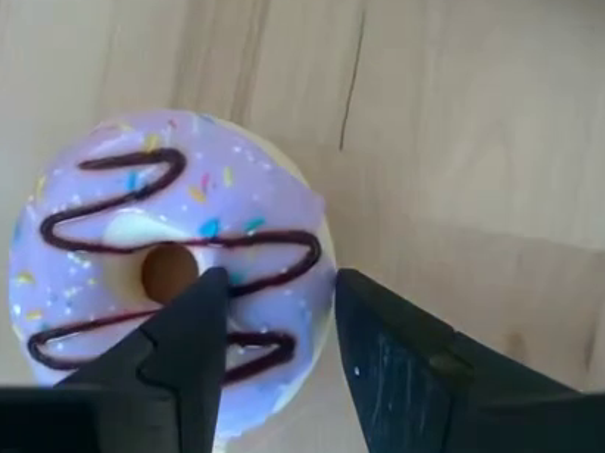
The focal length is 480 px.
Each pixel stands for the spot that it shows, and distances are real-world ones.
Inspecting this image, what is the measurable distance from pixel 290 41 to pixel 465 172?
0.057 meters

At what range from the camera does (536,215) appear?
0.405ft

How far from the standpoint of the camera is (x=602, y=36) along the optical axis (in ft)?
0.395

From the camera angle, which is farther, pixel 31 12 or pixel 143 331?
pixel 31 12

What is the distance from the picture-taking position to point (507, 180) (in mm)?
124

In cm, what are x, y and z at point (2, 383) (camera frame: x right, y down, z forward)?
(-9.5, 5.0, 14.1)

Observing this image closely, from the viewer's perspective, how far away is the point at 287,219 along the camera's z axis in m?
0.104

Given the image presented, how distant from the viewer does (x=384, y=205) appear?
0.127m

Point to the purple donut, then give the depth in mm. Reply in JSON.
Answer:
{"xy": [168, 262], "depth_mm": 117}

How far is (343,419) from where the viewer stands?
129 millimetres

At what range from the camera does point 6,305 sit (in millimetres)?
140

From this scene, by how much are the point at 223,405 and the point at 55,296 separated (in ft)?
0.152

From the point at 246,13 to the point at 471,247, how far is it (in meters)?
0.086

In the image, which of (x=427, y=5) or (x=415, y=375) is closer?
(x=415, y=375)

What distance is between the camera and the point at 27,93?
0.138 m

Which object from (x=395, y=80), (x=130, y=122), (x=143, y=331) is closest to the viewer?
(x=143, y=331)

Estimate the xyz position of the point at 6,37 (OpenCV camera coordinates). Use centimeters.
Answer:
(-9.4, -6.0, 13.9)

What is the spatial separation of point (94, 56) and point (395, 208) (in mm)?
98
